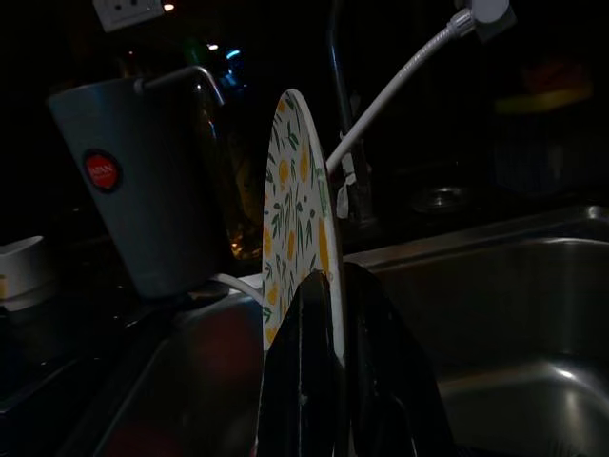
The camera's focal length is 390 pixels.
Looking through the camera, the spot at pixel <352, 426> is about 6.9 centimetres away.
Of the spot at pixel <489, 37> and the spot at pixel <111, 178>, the shallower in depth is the spot at pixel <489, 37>.
Between the spot at pixel <49, 291> and the spot at pixel <189, 56>, the one more in the foreground is the spot at pixel <189, 56>.
From the viewpoint of this photo, the spot at pixel <143, 208> is 42.0 centimetres away.
